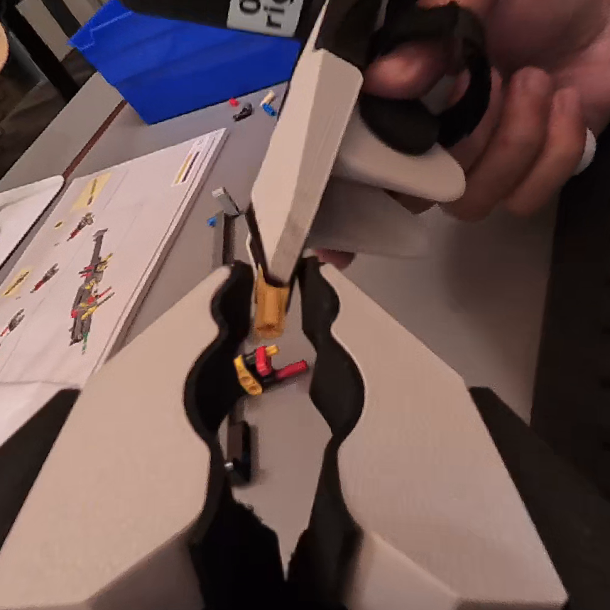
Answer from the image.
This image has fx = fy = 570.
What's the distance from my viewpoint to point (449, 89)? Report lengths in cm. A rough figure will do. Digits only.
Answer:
19
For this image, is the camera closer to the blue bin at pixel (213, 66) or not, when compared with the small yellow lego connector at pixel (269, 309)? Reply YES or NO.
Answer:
NO
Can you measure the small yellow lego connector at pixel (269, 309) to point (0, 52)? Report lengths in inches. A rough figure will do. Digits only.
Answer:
21
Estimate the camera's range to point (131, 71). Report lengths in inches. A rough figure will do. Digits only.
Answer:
21
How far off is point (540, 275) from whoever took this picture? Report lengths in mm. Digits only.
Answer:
248
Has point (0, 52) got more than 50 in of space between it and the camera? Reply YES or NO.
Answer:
NO
